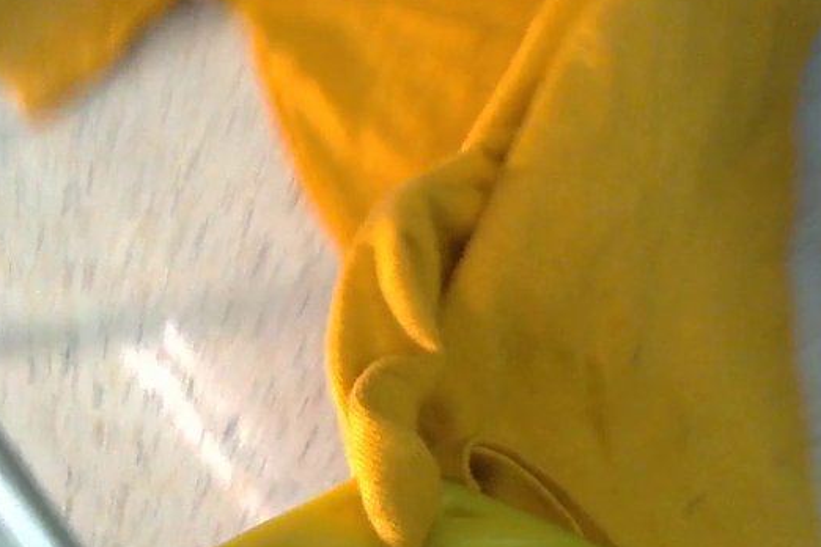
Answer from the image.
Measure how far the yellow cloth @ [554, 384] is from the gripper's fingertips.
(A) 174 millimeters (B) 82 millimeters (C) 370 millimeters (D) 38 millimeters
B
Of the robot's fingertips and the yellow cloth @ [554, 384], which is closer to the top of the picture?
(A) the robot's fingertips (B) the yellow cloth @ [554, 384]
B
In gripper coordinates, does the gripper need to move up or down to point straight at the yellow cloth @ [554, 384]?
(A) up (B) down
B
